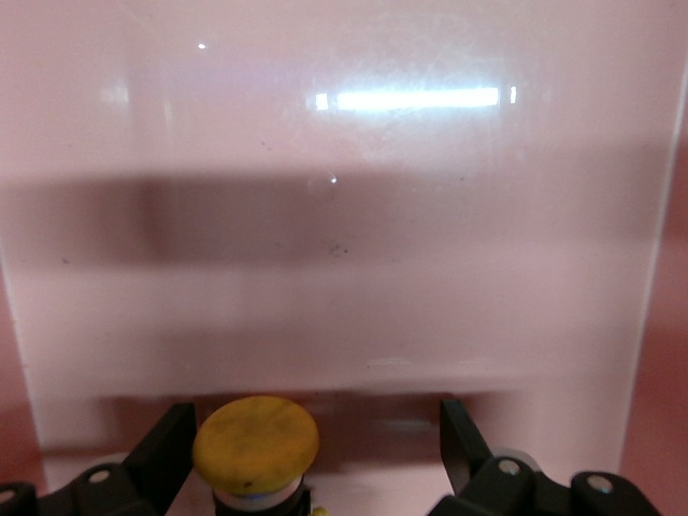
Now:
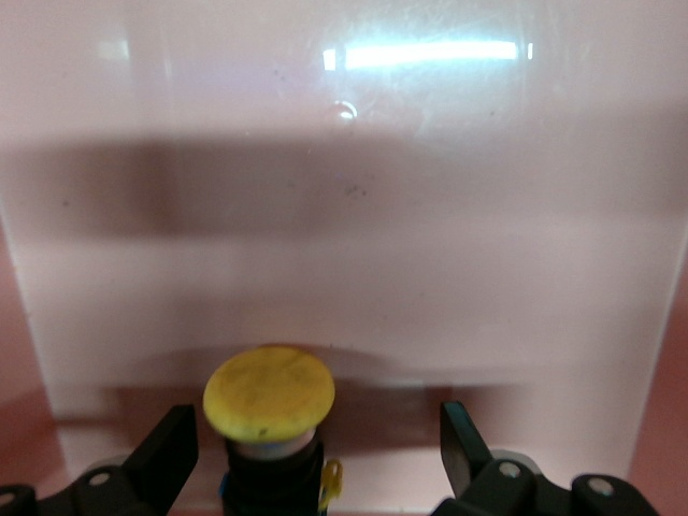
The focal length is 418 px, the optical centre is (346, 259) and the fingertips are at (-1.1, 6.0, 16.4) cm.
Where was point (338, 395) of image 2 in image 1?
[326, 431]
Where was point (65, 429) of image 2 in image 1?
[51, 460]
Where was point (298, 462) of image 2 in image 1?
[283, 511]
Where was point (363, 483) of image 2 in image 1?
out of view
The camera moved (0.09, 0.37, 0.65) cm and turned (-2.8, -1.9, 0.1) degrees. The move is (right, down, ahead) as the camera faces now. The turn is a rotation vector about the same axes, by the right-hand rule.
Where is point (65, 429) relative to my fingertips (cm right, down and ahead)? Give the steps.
Same point in image 1: (51, 460)
Lens distortion: small
Corrected for the turn = (51, 460) rotated by (2.8, 1.9, -0.1) degrees = (78, 432)
Parallax in x = 78 - 65 = 13 px
Pixels from centre = 78 - 346 = -268 px
Depth = (focal length * move right - pixels from centre * move ahead) / parallax = (418 * 0.09 - (-268) * 0.65) / 13 = (37.62 - (-174.2)) / 13 = 211.82 / 13 = 16.3 cm
Right of the camera ~ -11.1 cm
Down from the camera ~ 6.7 cm
Offset = (right, down, depth) - fingertips = (-11.1, 6.7, 16.3) - (-1.1, 6.0, 16.4) = (-10.0, 0.7, -0.1) cm
Would closing now pinch that exact spot? no
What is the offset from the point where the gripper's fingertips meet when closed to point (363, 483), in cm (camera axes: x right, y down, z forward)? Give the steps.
Same point in image 1: out of view, so can't triangulate
Depth by eye ~ 16.0 cm
Right of the camera = (x - centre x) * depth / focal length = (363 - 346) * 16.0 / 418 = 0.7 cm
Down from the camera = (y - centre y) * depth / focal length = (483 - 259) * 16.0 / 418 = 8.6 cm
Offset = (right, down, depth) - fingertips = (0.7, 8.6, 16.0) - (-1.1, 6.0, 16.4) = (1.8, 2.6, -0.4) cm
Would closing now pinch that exact spot? no
